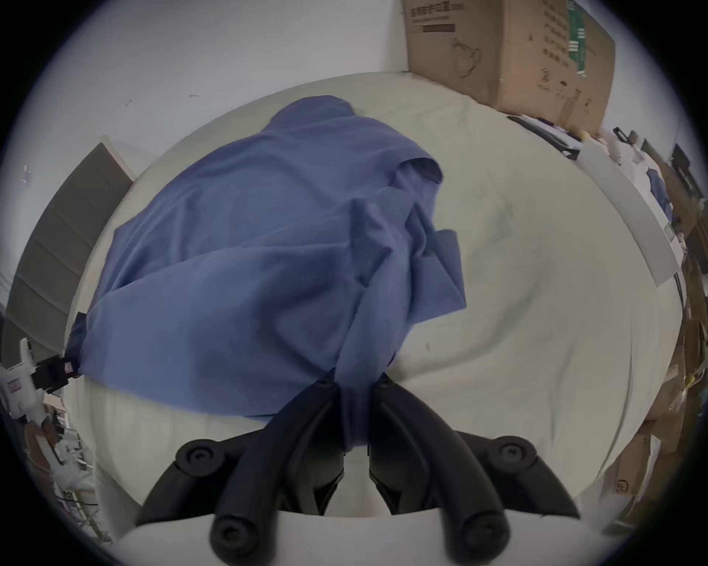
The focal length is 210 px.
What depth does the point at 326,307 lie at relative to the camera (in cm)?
13.6

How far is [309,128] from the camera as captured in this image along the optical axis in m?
0.228

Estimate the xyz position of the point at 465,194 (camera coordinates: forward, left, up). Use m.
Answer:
(0.154, -0.096, 0.077)

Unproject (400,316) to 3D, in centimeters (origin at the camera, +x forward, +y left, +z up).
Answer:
(11.6, -2.7, -1.9)

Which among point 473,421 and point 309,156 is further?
point 309,156

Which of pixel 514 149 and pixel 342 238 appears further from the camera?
pixel 514 149

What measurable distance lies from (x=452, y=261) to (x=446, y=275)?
12mm

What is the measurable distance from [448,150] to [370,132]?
0.302 feet

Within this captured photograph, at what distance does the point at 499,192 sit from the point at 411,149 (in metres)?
0.094

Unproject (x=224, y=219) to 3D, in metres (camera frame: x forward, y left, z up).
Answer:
(0.192, 0.140, 0.069)

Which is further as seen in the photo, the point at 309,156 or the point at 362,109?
the point at 362,109

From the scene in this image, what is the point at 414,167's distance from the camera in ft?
0.557

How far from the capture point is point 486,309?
4.34 inches

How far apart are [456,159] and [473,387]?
0.211 m

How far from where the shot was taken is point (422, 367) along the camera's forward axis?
0.102m

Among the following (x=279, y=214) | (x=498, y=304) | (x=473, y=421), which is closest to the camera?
(x=473, y=421)

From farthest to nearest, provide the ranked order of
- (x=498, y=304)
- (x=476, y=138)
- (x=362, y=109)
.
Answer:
(x=362, y=109) → (x=476, y=138) → (x=498, y=304)

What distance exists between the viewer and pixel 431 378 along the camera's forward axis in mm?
99

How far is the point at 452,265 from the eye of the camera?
128mm

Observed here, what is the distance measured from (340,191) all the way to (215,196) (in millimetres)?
167

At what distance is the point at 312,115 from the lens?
9.93 inches

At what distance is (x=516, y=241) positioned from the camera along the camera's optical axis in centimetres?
12.8

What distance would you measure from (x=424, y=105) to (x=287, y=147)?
261mm
